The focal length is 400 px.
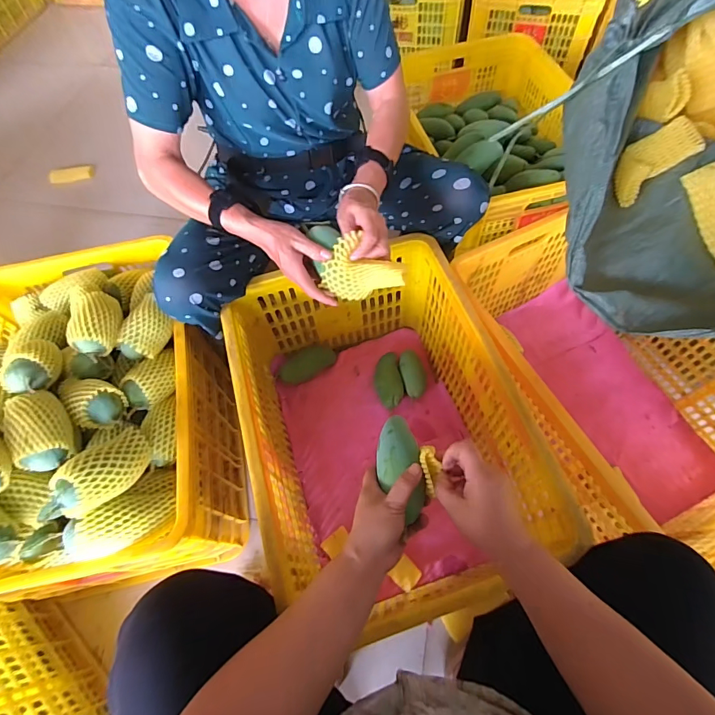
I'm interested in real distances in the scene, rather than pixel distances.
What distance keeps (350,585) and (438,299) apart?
56.3 centimetres

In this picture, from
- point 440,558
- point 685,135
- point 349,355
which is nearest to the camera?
point 685,135

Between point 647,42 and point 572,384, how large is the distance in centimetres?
67.1

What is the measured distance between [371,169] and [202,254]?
302 millimetres

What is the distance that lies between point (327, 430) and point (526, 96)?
1128 mm

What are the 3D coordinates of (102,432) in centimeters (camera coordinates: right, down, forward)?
(-38.7, 11.5, 62.0)

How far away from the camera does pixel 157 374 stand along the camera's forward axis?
26.48 inches

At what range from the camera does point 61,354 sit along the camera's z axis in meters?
0.685

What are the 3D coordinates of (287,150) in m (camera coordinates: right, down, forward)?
(-0.123, -0.368, 0.726)

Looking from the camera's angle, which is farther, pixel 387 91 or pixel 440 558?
pixel 440 558

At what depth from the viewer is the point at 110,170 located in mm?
1477

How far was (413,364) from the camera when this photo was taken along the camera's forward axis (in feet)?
3.029

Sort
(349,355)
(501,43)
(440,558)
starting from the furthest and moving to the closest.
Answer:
(501,43) > (349,355) > (440,558)

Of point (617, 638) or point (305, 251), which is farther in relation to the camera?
point (305, 251)

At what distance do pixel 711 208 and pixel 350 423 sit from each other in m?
0.721

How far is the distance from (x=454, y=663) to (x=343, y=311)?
0.709m

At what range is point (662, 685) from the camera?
0.999 ft

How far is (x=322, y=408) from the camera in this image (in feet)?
3.106

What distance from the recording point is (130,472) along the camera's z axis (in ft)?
1.876

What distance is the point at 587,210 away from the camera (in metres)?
0.437

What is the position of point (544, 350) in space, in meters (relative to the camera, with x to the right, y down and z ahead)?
(0.463, -0.016, 0.974)

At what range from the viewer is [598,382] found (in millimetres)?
938

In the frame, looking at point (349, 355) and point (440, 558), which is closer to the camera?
point (440, 558)
